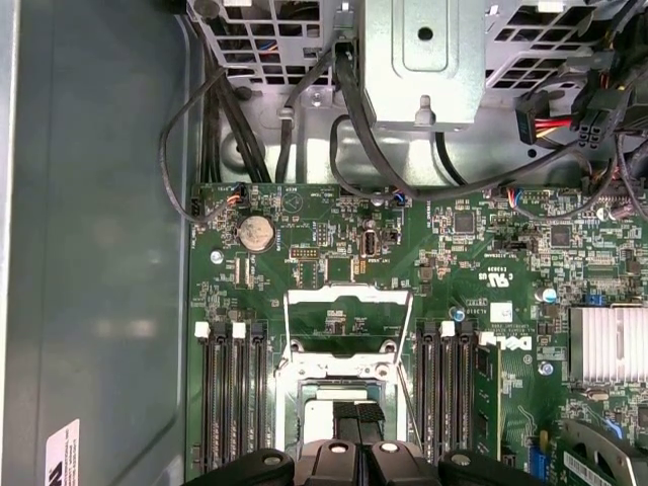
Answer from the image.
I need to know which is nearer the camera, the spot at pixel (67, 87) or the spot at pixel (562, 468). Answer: the spot at pixel (67, 87)
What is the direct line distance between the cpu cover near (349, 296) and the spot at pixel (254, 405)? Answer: ~84 mm
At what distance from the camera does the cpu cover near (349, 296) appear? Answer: ~235 mm
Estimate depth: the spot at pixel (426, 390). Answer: ~232 mm
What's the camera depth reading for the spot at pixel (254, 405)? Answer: ~232 mm
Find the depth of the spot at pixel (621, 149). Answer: ~224 mm
